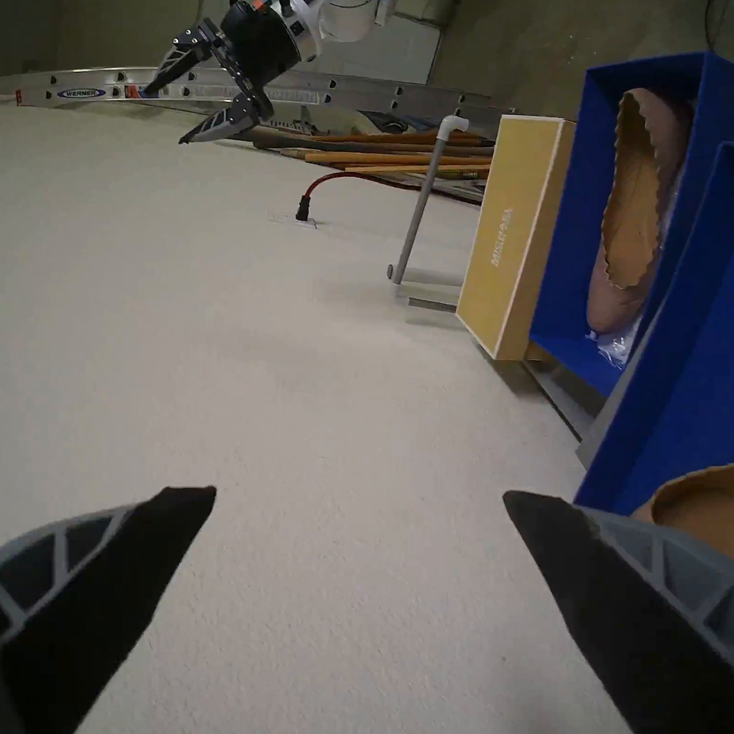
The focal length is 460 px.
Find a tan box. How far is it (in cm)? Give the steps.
Position in the image: (532, 156)
Endpoints: (487, 351), (539, 117)
Size in the image = sqrt((539 - 487)**2 + (351 - 117)**2) = 240 px
Physical size ~ 28.0 cm
Depth = focal length * physical size / size in the image = 460 * 28.0 / 240 = 53.7 cm
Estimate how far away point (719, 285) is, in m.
0.235
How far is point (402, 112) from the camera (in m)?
2.021
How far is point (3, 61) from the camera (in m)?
2.475
